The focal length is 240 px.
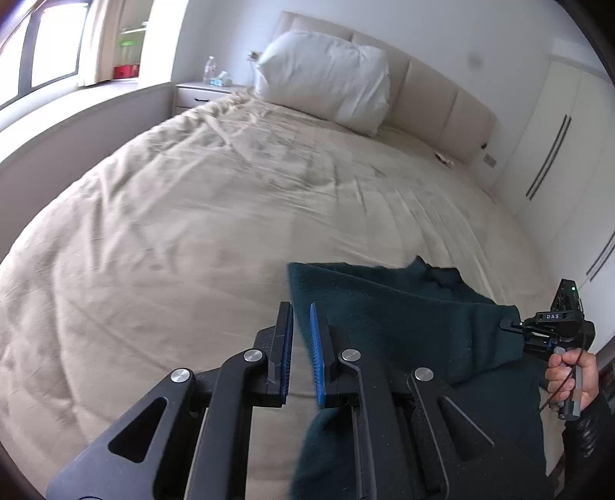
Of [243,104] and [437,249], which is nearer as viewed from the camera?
[437,249]

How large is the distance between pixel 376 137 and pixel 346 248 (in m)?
0.926

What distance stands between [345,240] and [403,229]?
6.64 inches

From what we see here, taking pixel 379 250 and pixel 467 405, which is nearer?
pixel 467 405

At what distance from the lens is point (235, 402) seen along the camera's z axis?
56mm

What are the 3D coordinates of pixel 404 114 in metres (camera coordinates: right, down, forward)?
(0.794, -1.035, 1.479)

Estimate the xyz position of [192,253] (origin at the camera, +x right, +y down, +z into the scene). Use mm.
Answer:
(-129, 3, 268)

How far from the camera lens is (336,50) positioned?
0.765 metres

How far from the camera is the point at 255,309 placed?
248mm

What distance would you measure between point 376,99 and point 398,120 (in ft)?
2.665

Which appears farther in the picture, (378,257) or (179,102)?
(179,102)

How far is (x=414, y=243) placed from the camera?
440mm

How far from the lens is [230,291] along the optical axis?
254mm

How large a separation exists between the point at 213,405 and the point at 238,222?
294 millimetres

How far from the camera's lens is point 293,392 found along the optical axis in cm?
19.8

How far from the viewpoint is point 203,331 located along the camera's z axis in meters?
0.209

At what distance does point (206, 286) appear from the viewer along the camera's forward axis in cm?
24.6
